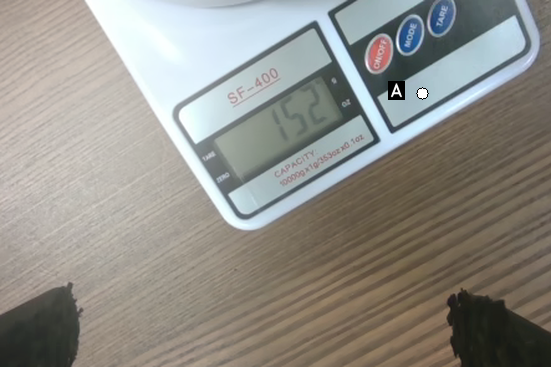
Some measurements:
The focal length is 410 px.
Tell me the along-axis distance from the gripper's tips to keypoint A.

Around 92 millimetres forward.

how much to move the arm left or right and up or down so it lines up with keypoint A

I'd say 61 millimetres to the right and 27 millimetres up.

